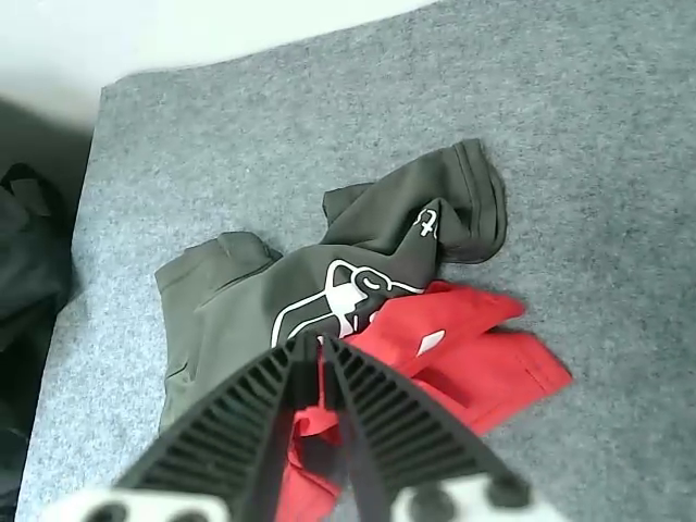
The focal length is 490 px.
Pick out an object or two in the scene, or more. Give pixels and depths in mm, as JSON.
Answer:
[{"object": "overlapping dark green shirt", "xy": [244, 315], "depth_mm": 316}]

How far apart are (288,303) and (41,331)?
306 millimetres

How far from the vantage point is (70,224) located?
2.314 ft

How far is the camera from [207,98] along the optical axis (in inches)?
19.32

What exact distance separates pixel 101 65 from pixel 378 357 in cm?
45.8

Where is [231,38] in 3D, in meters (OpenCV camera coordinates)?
(-0.111, -0.217, 0.478)

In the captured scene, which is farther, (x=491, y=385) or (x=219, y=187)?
(x=219, y=187)

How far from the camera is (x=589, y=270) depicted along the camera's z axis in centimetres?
32.2

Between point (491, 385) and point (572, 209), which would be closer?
point (491, 385)

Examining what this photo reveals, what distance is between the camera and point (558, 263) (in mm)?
330

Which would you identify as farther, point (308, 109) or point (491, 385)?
point (308, 109)

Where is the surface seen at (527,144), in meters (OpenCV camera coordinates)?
(0.134, -0.087, 0.362)

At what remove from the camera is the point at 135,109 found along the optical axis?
20.52 inches

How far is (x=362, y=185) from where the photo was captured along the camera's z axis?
0.380 m

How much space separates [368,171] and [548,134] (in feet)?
0.452

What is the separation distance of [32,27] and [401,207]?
42.0 cm

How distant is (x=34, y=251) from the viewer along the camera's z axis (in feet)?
1.476

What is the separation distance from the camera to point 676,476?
276mm
